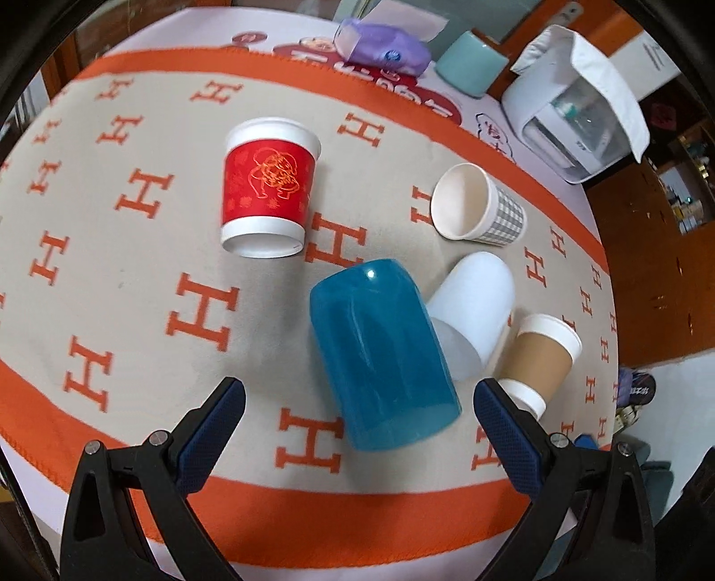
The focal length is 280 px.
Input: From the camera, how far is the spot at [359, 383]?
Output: The camera is 6 inches from the spot at [359, 383].
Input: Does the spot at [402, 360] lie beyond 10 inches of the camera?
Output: no
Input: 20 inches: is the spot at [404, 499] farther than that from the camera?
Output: no
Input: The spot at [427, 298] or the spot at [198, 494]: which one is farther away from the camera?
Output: The spot at [427, 298] is further away.
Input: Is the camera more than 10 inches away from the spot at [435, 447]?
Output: no
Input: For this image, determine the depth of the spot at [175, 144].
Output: Depth: 7 inches.
